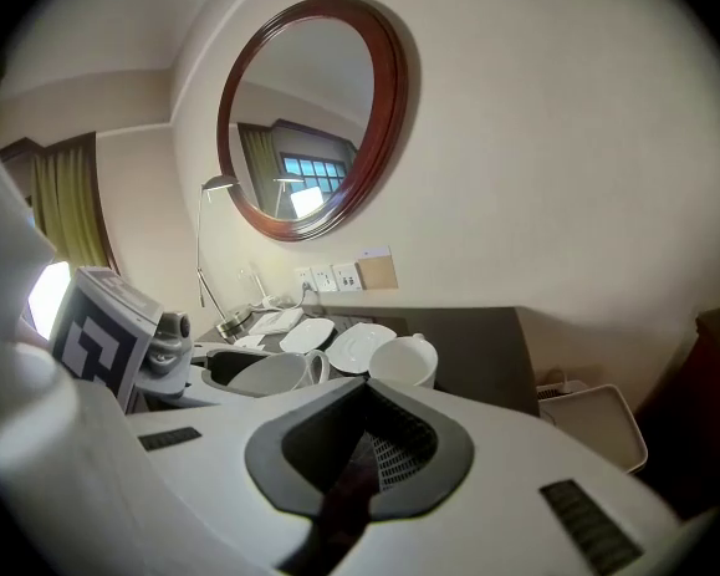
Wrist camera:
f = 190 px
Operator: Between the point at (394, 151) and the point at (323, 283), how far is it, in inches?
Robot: 17.2 inches
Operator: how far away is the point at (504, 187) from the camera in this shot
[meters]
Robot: 0.273 meters
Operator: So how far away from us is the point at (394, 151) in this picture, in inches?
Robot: 13.4 inches
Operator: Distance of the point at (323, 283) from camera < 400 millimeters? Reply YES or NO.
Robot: NO
